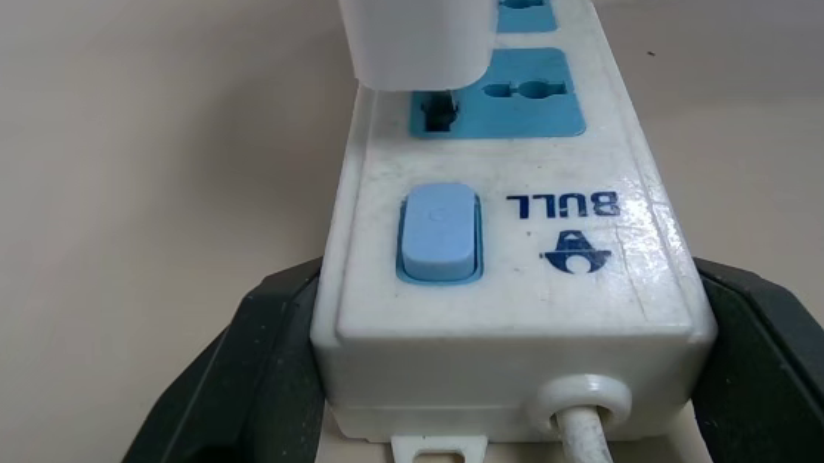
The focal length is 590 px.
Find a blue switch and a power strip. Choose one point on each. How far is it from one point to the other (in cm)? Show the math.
Blue switch: pixel (440, 233), depth ≈ 8.6 cm
Power strip: pixel (516, 245), depth ≈ 8.8 cm
Offset across the image ≈ 1.2 cm
Depth offset = 8.8 − 8.6 = 0.2 cm
Distance = √(offset across the image² + depth offset²) = √(1.2² + 0.2²) = 1.2 cm
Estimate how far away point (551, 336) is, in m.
0.078
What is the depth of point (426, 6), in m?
0.078
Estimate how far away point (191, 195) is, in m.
0.142
